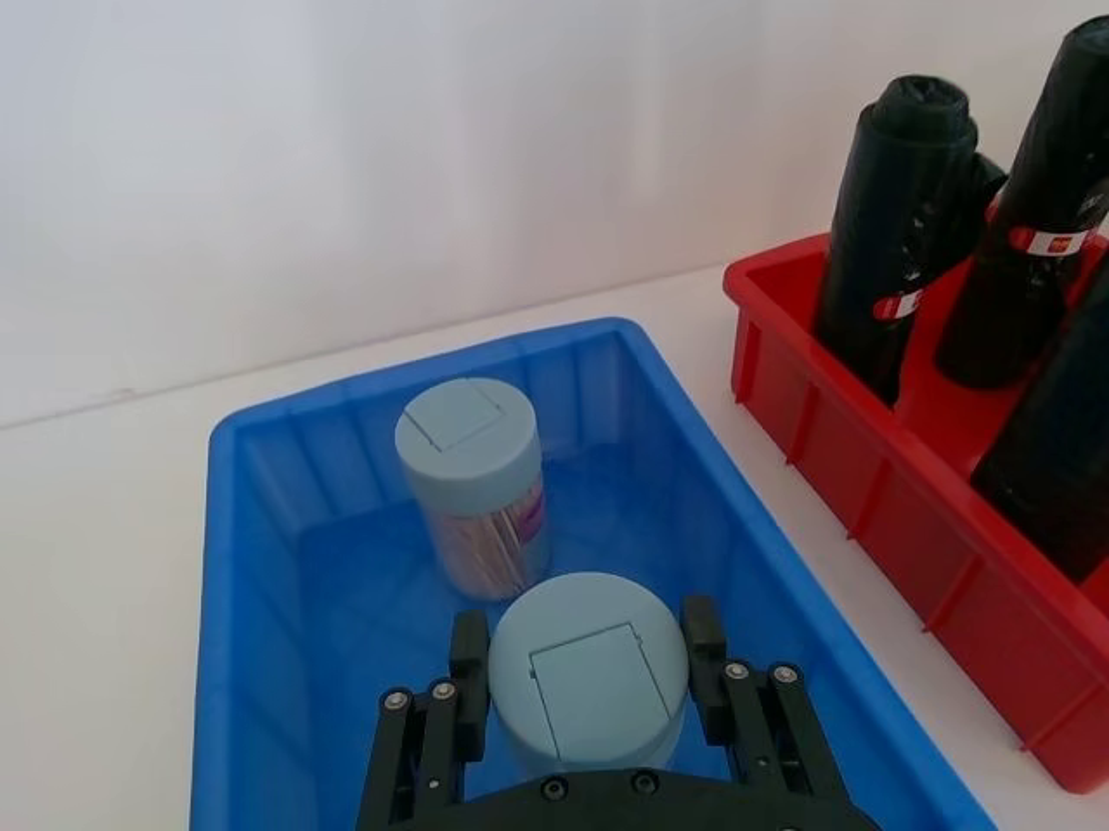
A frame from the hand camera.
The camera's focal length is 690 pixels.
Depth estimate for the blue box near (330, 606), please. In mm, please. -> Around 271 millimetres.
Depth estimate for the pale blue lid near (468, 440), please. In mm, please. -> Around 224 millimetres.
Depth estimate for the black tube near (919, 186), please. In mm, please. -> Around 223 millimetres.
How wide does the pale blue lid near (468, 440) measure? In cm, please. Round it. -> Around 4 centimetres.
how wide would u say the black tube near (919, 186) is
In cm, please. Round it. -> Around 5 centimetres.
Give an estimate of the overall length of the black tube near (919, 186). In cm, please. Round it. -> Around 10 centimetres.
